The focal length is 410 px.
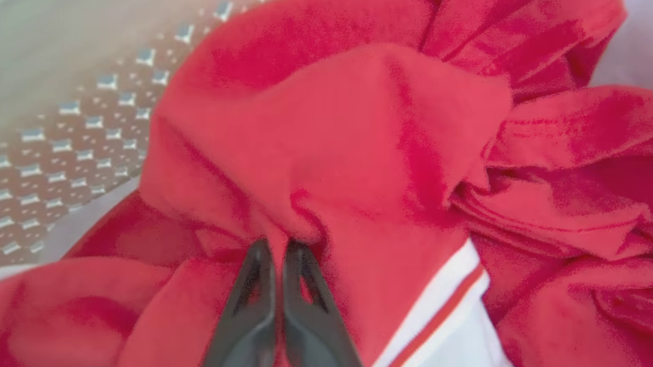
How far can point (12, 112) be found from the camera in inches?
4.32

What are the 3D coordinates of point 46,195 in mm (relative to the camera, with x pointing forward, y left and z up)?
(142, 107, -4)

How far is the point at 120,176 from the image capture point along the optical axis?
162mm

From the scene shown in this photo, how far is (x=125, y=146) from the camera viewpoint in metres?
0.153

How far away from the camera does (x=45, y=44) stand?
0.103 metres

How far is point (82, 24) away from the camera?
0.107 metres

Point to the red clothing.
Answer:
(336,136)

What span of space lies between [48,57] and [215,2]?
55 millimetres

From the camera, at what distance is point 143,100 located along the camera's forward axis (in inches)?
5.64

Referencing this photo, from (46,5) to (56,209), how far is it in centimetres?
8.7

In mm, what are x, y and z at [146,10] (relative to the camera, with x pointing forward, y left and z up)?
(119, 53, 52)

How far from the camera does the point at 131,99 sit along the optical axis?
0.458 ft

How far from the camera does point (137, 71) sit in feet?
0.438
